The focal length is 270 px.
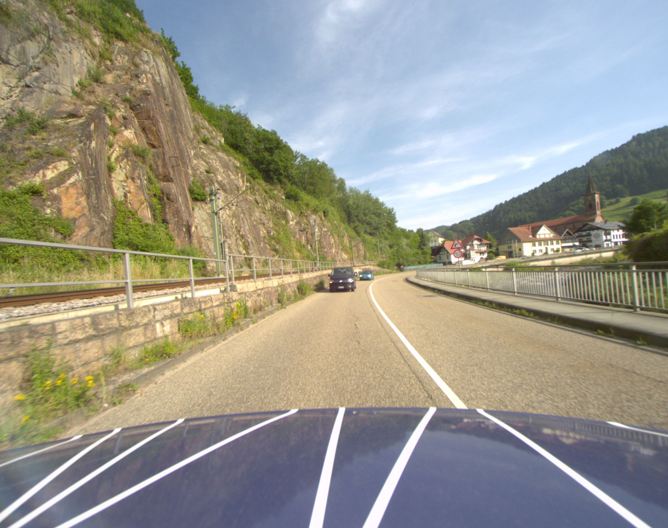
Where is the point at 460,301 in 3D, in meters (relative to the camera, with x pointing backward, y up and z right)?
(-11.88, -1.69, 5.72)

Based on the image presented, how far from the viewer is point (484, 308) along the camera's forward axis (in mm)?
9455

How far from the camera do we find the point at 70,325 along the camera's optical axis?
4.42 metres

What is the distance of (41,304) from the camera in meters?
6.26

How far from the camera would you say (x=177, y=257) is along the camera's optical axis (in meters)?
19.8

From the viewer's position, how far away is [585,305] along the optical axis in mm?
7582

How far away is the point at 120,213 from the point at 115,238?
199cm

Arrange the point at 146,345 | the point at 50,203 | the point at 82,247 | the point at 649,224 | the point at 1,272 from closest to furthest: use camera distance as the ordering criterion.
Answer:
the point at 146,345 → the point at 1,272 → the point at 50,203 → the point at 82,247 → the point at 649,224

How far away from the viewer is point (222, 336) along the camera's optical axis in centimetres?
667

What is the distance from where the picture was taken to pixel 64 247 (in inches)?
502

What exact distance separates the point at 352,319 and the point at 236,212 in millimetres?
27496

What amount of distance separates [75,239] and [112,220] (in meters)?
3.71

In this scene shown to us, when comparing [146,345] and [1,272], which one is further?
[1,272]

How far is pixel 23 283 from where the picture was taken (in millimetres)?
9775

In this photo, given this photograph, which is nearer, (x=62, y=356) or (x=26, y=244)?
(x=62, y=356)

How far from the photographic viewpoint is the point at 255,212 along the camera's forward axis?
129 ft

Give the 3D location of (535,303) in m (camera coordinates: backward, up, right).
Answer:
(-8.50, -1.30, 6.59)

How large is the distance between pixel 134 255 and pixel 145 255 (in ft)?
1.75

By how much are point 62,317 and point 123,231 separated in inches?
585

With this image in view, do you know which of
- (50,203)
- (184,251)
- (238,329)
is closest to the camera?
(238,329)

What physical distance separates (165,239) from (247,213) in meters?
15.8

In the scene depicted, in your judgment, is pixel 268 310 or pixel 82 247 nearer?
pixel 268 310

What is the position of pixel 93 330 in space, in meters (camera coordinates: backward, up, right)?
(-4.00, -0.98, -3.50)
